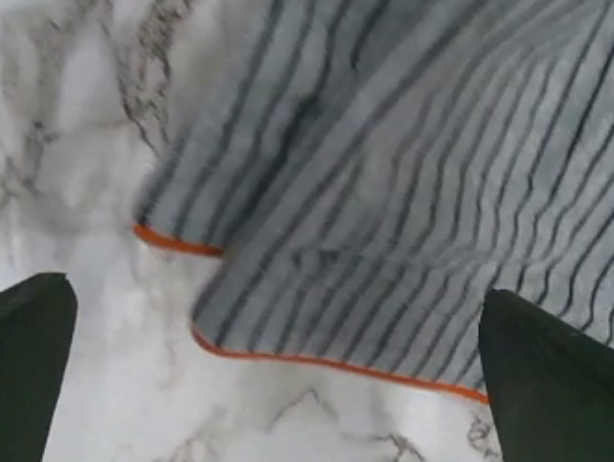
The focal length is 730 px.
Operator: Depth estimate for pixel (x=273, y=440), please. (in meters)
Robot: Maybe 0.20 m.
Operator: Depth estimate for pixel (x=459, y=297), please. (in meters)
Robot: 0.18 m.
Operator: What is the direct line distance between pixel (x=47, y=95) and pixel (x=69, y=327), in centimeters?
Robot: Straight line: 5 cm.
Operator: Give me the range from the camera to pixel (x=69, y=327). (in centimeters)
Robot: Close to 15 cm.
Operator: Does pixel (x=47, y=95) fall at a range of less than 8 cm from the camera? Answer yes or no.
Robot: No
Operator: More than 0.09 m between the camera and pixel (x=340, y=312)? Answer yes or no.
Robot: Yes
